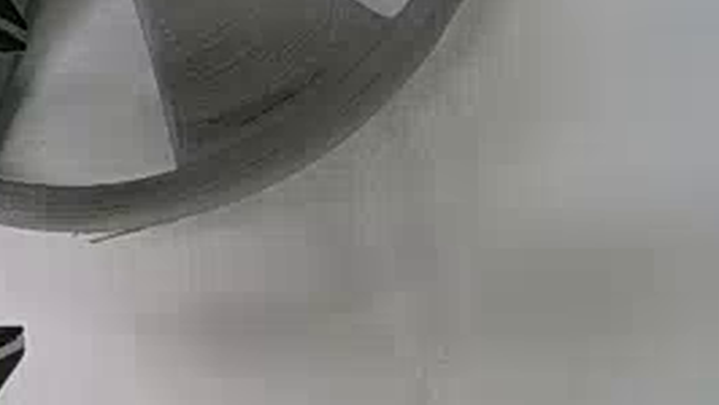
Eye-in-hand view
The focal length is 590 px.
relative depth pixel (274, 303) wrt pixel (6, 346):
105 mm
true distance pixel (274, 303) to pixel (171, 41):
108 mm
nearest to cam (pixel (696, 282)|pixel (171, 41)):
pixel (171, 41)
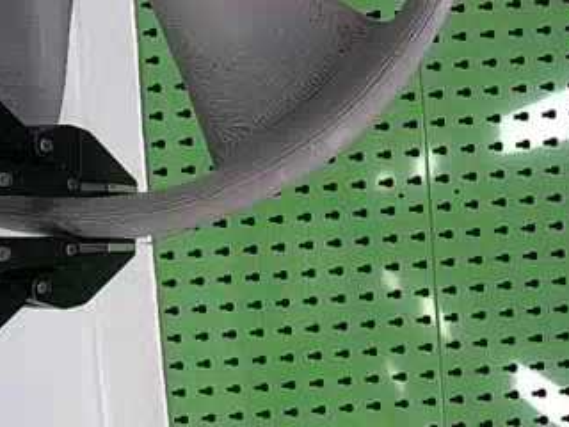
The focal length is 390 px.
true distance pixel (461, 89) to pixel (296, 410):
645 mm
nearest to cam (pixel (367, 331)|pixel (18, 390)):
pixel (18, 390)
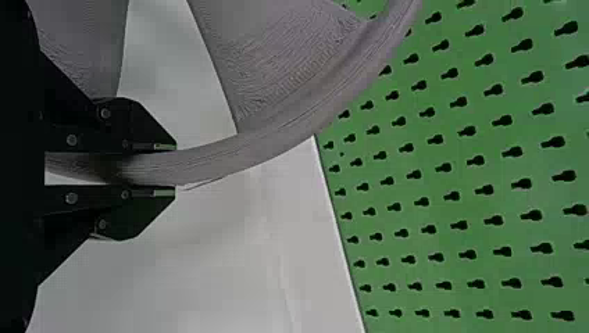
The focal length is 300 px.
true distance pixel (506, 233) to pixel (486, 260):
53 mm
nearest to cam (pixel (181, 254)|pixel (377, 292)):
pixel (181, 254)
